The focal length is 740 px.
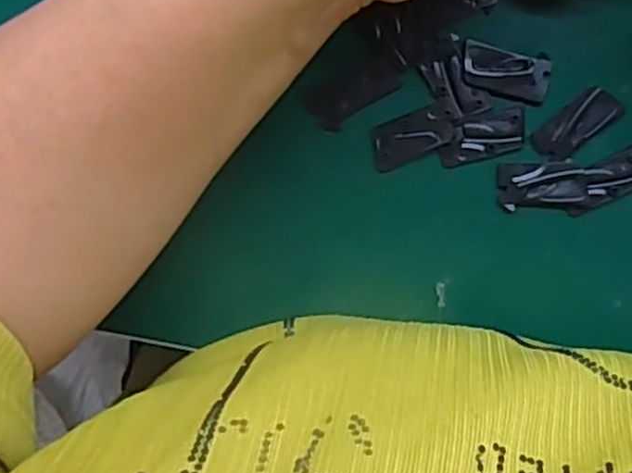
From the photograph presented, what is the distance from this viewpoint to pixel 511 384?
0.694ft

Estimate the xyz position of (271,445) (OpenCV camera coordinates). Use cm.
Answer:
(-1.0, 5.2, 19.9)

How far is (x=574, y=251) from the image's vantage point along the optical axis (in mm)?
282

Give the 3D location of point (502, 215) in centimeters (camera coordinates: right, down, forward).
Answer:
(7.3, -0.8, 28.3)

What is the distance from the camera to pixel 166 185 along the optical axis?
0.252 meters

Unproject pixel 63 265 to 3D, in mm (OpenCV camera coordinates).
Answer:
(-77, 8, 245)

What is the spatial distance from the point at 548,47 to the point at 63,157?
0.174 metres

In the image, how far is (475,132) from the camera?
0.908ft

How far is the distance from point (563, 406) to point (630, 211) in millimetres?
102

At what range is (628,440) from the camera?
0.201 m

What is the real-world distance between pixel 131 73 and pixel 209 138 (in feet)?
0.125

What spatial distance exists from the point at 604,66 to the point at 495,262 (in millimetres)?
88

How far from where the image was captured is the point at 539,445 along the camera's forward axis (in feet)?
0.667

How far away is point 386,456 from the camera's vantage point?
188mm

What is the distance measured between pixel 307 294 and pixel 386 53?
0.101 metres

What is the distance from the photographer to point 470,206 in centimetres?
28.4

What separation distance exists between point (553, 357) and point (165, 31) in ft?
0.492

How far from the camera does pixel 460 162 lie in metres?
0.281
